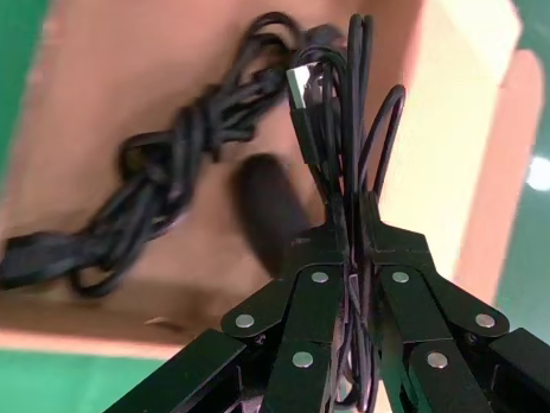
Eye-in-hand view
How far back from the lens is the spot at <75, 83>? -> Around 255 millimeters.
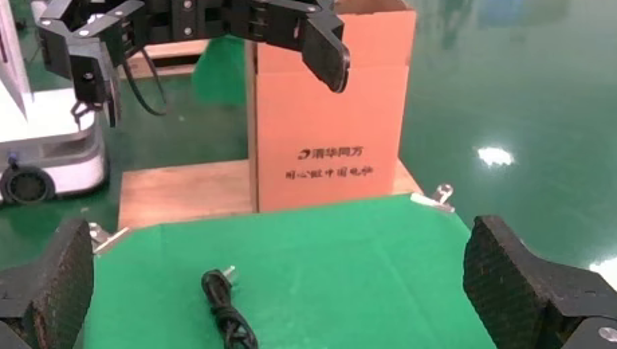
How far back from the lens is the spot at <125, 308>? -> Around 767 millimeters.
